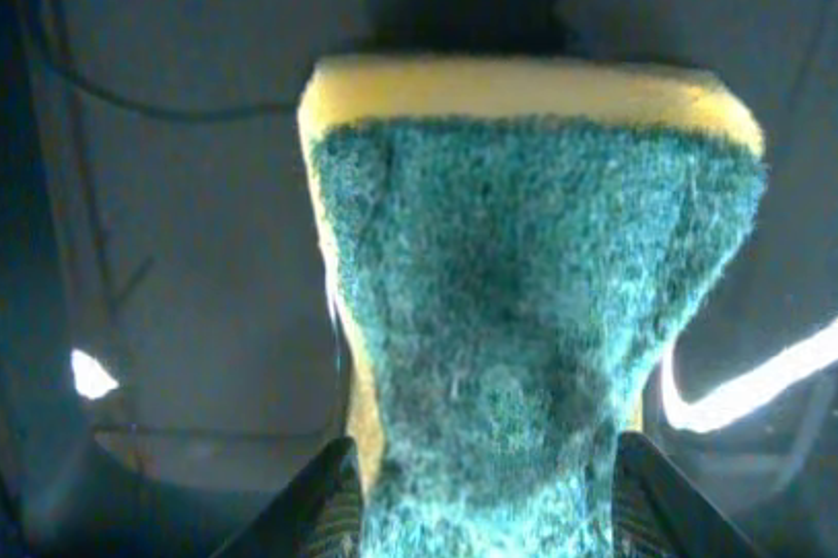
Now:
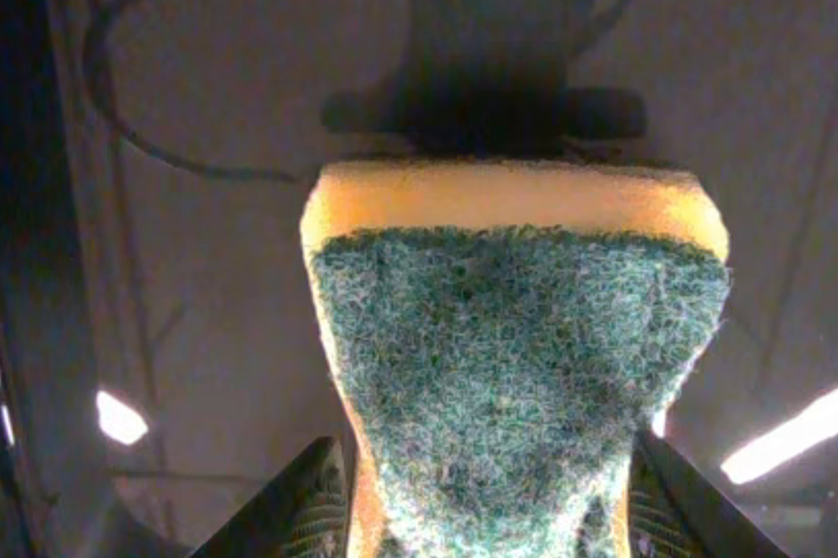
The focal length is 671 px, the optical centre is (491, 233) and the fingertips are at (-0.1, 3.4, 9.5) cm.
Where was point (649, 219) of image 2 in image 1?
[679, 111]
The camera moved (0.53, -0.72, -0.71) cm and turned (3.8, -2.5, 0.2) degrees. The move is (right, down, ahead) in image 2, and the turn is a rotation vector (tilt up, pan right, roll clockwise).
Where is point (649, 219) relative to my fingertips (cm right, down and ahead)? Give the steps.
In image 1: (679, 111)
Lens distortion: small
With the camera's turn undone = (679, 111) rotated by (-3.8, 2.5, -0.2) degrees = (709, 154)
Parallax in y = 154 − 219 = -65 px
Pixels from centre = 154 − 233 = -79 px
Depth = (focal length × move down − pixels from centre × move ahead) ÷ parallax = (671 × (-0.72) − (-79) × (-0.71)) ÷ (-65) = (-483.12 − 56.09) ÷ (-65) = -539.21 ÷ (-65) = 8.3 cm
Right of the camera = (x − centre x) × depth ÷ focal length = (649 − 491) × 8.3 ÷ 671 = 2.0 cm
Down from the camera = (y − centre y) × depth ÷ focal length = (219 − 233) × 8.3 ÷ 671 = -0.2 cm
From the fingertips = (right, down, depth) − fingertips = (2.0, -0.2, 8.3) − (-0.1, 3.4, 9.5) = (2.1, -3.6, -1.2) cm
Between the fingers? no
